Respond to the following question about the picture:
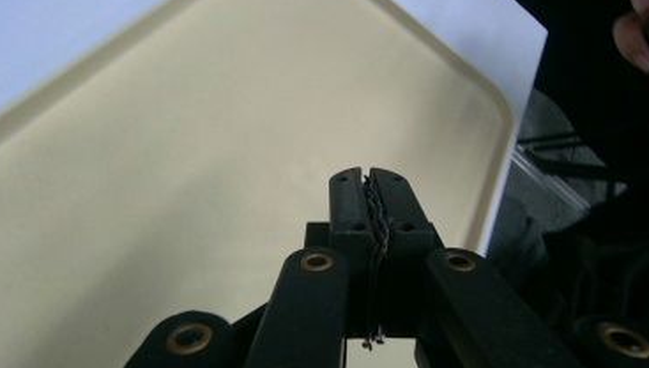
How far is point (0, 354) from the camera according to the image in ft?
0.506

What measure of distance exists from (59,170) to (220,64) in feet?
0.376

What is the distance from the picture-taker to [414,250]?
82 mm

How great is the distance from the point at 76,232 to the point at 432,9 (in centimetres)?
36.0

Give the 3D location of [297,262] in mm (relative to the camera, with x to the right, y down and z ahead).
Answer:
(-5, 15, 74)

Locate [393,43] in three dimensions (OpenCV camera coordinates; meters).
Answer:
(0.060, -0.123, 0.335)

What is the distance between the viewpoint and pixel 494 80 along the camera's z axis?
1.240 feet

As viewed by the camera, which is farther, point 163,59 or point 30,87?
point 163,59

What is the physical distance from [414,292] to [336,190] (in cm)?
3.4

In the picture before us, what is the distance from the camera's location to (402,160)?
28.6 cm

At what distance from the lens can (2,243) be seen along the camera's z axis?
0.554 feet

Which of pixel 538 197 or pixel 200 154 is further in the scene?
pixel 538 197

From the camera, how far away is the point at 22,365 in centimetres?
15.5

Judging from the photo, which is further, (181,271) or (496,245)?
(496,245)

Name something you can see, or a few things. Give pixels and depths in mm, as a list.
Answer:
- handle (377, 234): 87 mm
- tray (174, 154): 217 mm

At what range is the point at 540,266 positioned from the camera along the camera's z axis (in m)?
0.343

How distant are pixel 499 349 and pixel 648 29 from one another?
0.242m

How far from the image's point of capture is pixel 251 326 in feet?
0.218
